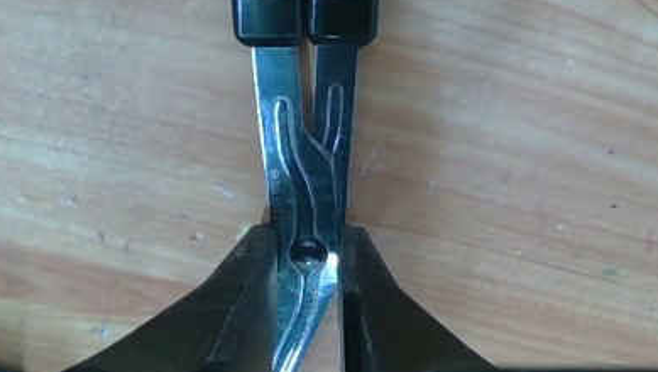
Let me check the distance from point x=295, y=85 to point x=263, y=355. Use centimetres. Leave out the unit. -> 5.1
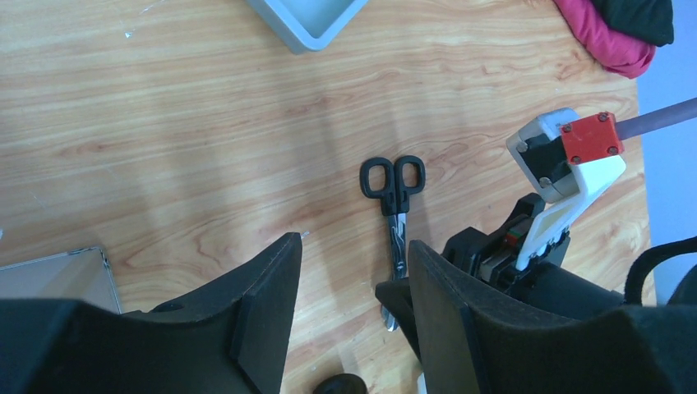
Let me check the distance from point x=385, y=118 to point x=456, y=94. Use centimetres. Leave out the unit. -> 8.4
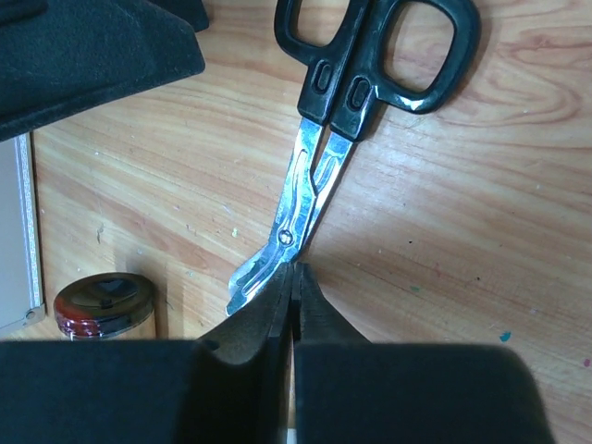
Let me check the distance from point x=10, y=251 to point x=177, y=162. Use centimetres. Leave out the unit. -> 18.1
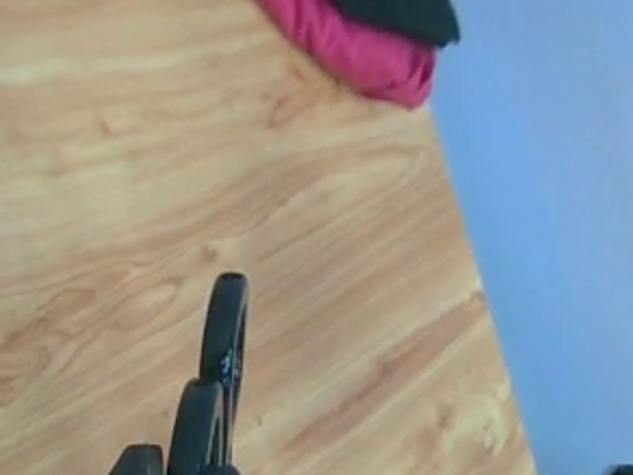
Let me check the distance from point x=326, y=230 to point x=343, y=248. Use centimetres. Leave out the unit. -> 1.8
